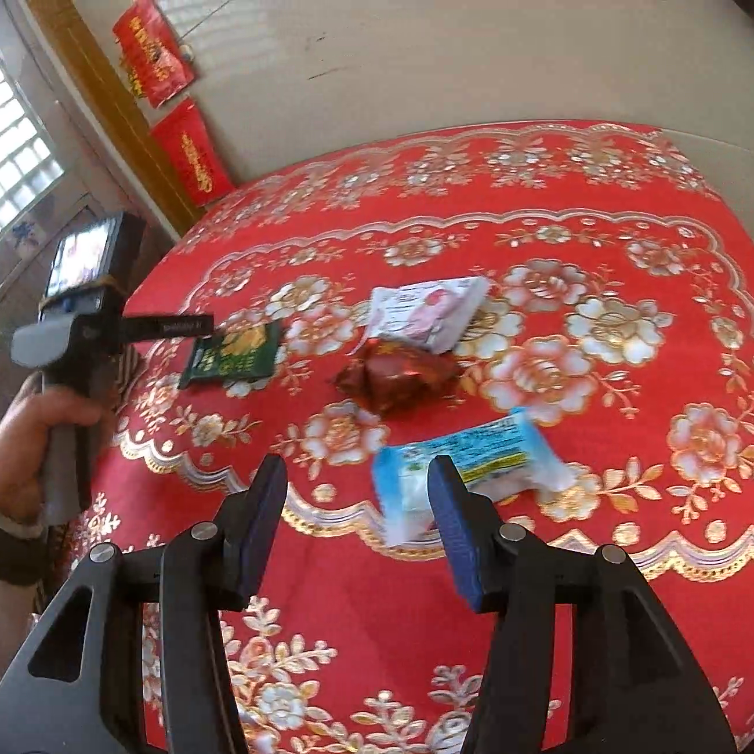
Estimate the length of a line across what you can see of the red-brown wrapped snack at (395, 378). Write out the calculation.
Actual size ≈ 5.9 cm
Edges: (345, 366), (450, 393)
Size in the image = √((450 - 345)² + (393 - 366)²) = 108 px
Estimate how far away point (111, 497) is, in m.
0.25
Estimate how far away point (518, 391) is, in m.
0.17
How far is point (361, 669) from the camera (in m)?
0.12
